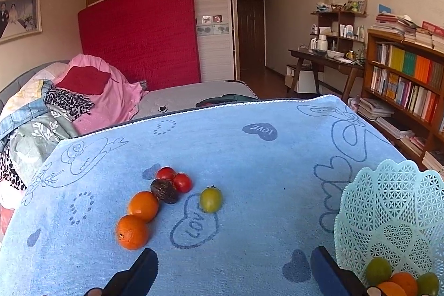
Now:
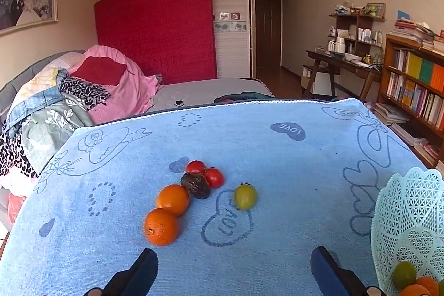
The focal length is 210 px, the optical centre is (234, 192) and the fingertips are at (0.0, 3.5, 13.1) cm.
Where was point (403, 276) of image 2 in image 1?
[378, 273]
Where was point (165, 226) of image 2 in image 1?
[134, 231]
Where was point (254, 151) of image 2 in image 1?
[224, 154]
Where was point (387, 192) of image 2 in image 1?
[356, 187]
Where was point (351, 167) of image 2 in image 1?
[324, 164]
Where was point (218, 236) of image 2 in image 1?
[185, 239]
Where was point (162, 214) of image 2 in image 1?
[133, 220]
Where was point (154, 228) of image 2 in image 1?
[124, 233]
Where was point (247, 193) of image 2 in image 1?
[212, 196]
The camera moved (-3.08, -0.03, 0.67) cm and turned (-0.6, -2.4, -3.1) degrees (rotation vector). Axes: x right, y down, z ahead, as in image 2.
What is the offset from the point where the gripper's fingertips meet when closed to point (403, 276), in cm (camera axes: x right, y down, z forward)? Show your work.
Same point in image 1: (378, 273)
Lens distortion: too large to triangulate
Estimated depth: about 14.8 cm
Right of the camera: about 17.3 cm
Down from the camera: about 8.6 cm
Offset = (right, down, depth) - fingertips = (17.3, 8.6, 14.8) - (0.0, 3.5, 13.1) = (17.3, 5.1, 1.7) cm
Between the fingers? no
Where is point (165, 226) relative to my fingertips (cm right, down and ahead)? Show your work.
Same point in image 1: (134, 231)
Lens distortion: too large to triangulate
Estimated depth: about 19.9 cm
Right of the camera: about -6.8 cm
Down from the camera: about 3.4 cm
Offset = (right, down, depth) - fingertips = (-6.8, 3.4, 19.9) - (0.0, 3.5, 13.1) = (-6.8, -0.1, 6.8) cm
Between the fingers? no
